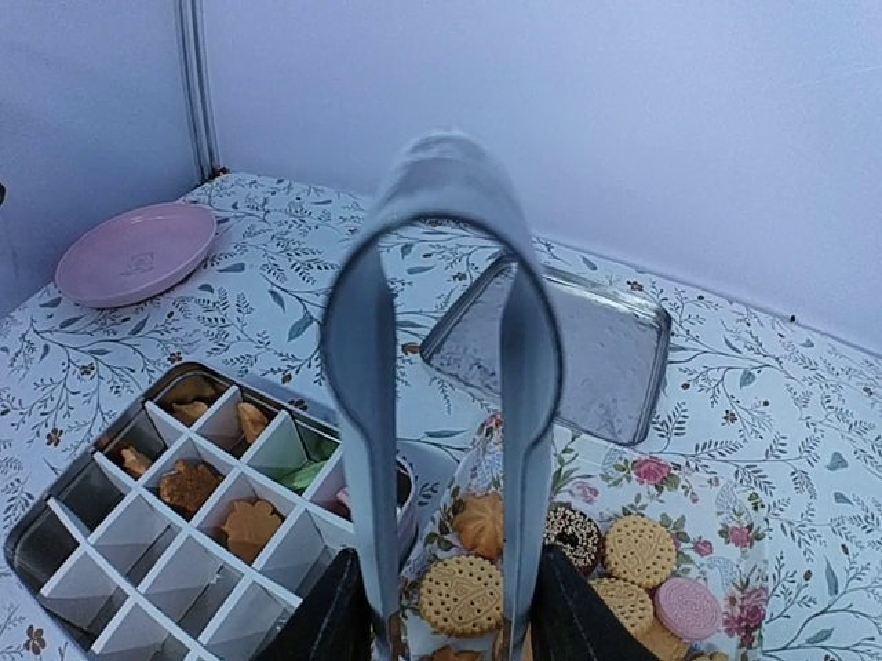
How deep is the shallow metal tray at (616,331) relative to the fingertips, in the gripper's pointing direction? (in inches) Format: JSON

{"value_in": 11.8}

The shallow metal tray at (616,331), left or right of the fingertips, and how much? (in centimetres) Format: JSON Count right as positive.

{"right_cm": 15.6}

